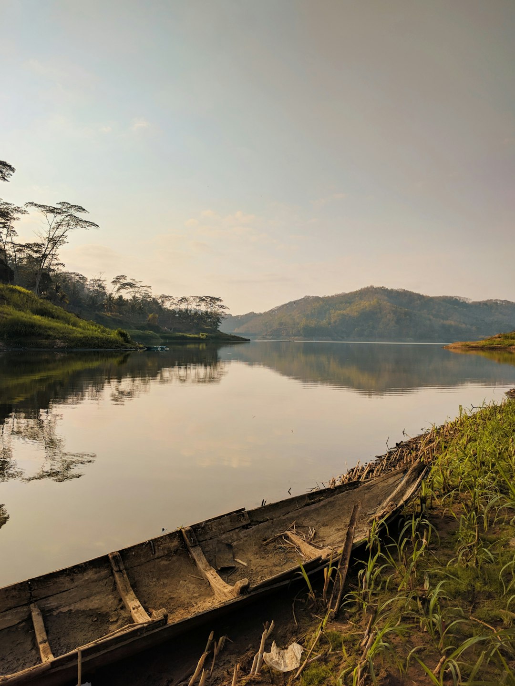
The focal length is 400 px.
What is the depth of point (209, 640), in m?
3.85
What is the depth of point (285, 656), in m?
3.67
